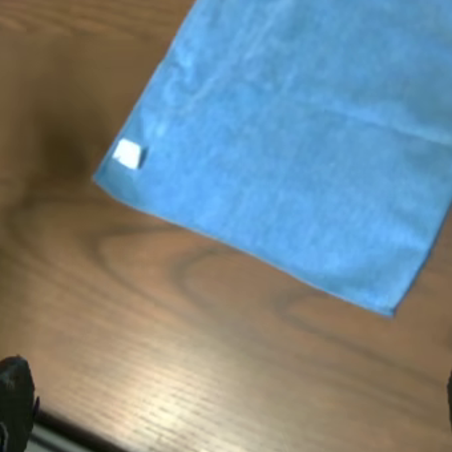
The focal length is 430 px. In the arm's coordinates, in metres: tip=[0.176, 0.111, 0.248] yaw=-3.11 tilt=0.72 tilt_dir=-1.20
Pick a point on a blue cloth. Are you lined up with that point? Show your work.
Blue cloth: at (309, 121)
Where the gripper would land if lowered straight down: (330, 353)
Offset right in the image ≈ -0.010 m
Offset up in the image ≈ 0.197 m
Image right, in the arm's axes = (cos(yaw), sin(yaw)) = (cos(-3.11), sin(-3.11)) = (-1.000, -0.032)
Image up, in the arm's axes = (-sin(yaw), cos(yaw)) = (0.032, -1.000)
Move = offset right × image right + offset up × image up = -0.010 × (-1.000, -0.032) + 0.197 × (0.032, -1.000) = (0.016, -0.197) m
Goal = tip + move = (0.176, 0.111) + (0.016, -0.197) = (0.192, -0.086) m
Length of the move = √(0.016² + (-0.197)²) = 0.198 m
Lined up (within 0.02 m)? 0.198 ≥ 0.02, so no
